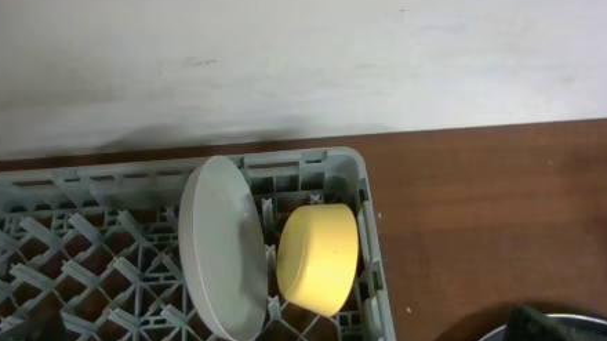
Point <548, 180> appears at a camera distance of 618 millimetres.
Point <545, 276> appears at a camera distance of 554 millimetres.
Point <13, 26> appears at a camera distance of 422 millimetres.
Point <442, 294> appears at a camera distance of 542 millimetres.
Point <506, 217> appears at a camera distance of 591 millimetres.
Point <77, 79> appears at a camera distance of 492 millimetres.
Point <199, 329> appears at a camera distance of 504 millimetres.
